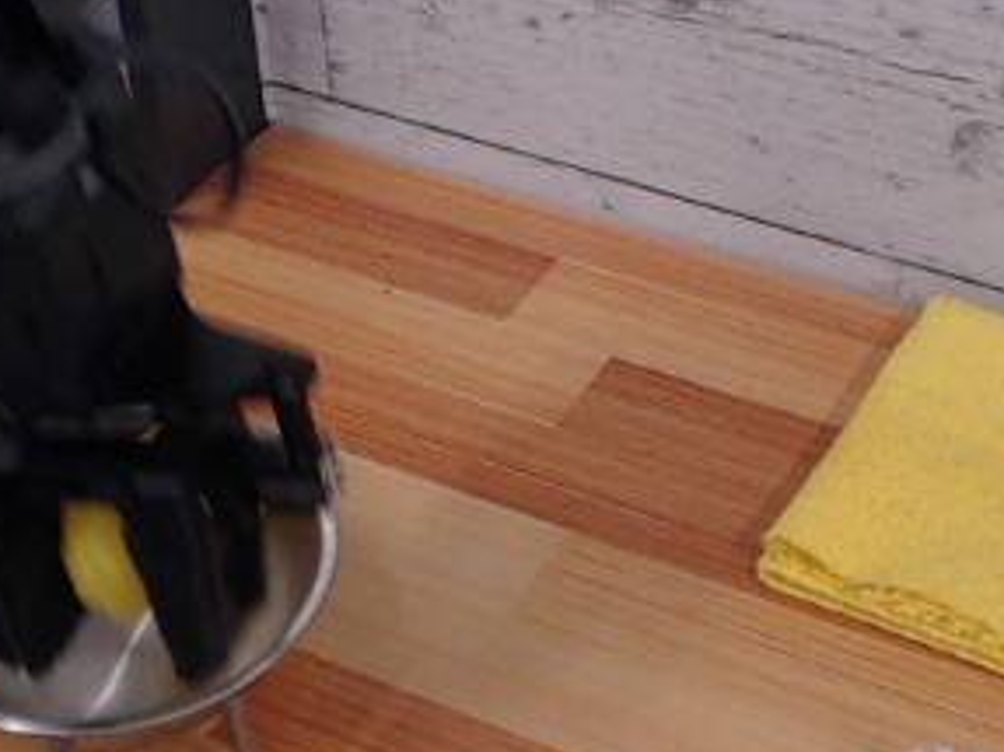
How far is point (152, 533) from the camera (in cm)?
38.0
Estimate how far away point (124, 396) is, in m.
0.368
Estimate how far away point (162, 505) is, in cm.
37.5
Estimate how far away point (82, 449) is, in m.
0.390
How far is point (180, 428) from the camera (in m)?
0.378
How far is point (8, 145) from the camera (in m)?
0.341
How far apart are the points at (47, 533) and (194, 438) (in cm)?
5.9
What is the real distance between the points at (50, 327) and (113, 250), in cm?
2.4
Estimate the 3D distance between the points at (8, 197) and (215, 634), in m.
0.093
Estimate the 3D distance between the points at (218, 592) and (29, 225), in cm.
7.7
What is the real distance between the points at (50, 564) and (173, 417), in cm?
5.7
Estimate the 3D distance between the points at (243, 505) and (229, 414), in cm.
1.7
